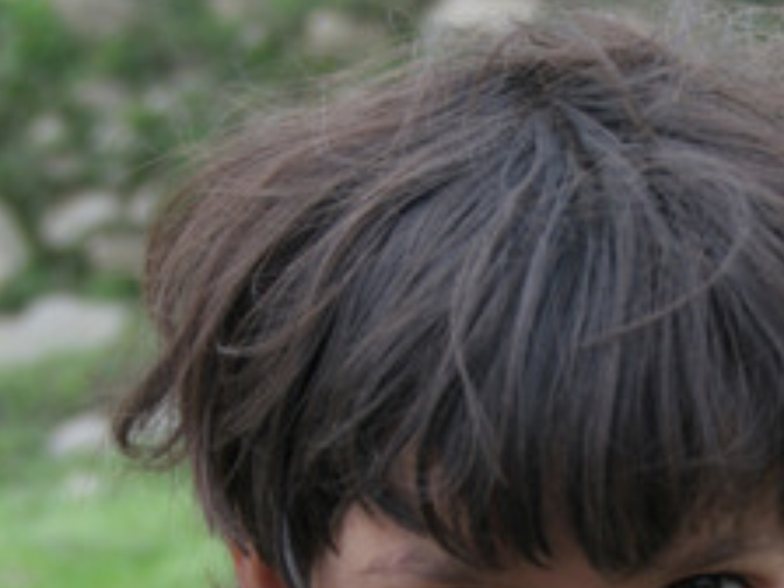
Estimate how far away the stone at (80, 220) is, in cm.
904.7
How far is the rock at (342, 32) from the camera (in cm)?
900.8
